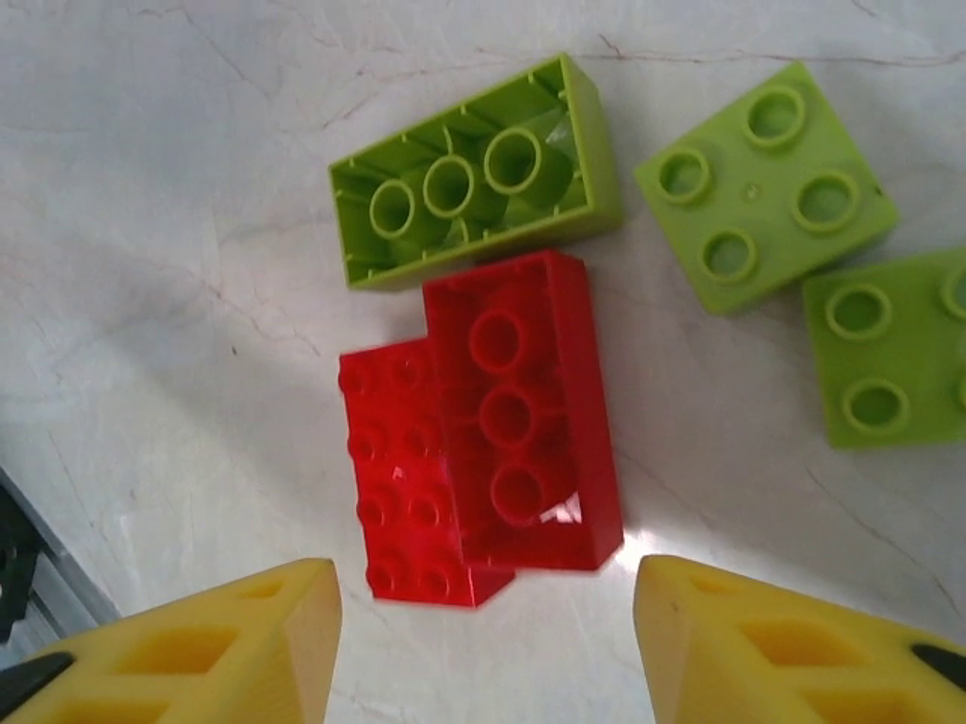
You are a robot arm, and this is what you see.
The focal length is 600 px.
Prompt: Tell me if the lime brick at column 886, row 323 is up or down from the long green brick at column 504, row 174 in this photo.
a. up
b. down
Response: b.

Prompt: In the image, is the long green brick at column 504, row 174 up or down from the red lego at column 387, row 383?
a. down
b. up
Response: b.

Prompt: width of the long green brick at column 504, row 174 less than 60 mm?
a. No
b. Yes
Response: b.

Prompt: is the lime brick at column 886, row 323 left or right of the long green brick at column 504, row 174 in this picture?
a. left
b. right
Response: b.

Prompt: Horizontally in the image, is the lime brick at column 886, row 323 on the left or the right of the red lego at column 387, row 383?
a. right
b. left
Response: a.

Prompt: The red lego at column 387, row 383 is fixed in place. Closer to the camera or farther from it: which way does the lime brick at column 886, row 323 have to go to reach it?
a. closer
b. farther
Response: b.

